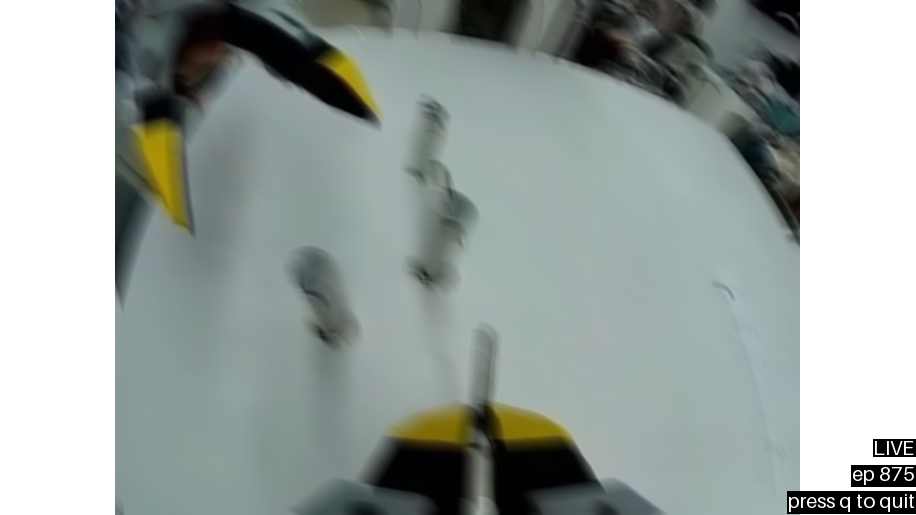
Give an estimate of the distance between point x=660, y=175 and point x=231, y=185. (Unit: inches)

Approximately 19.0 in.

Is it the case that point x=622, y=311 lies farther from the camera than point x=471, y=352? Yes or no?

yes

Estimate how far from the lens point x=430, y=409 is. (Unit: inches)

That's 6.4 in.

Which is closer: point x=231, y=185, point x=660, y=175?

Point x=231, y=185 is in front.

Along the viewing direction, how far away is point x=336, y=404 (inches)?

Looks like 5.9 in.

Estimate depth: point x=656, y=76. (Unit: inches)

Approximately 70.4 in.

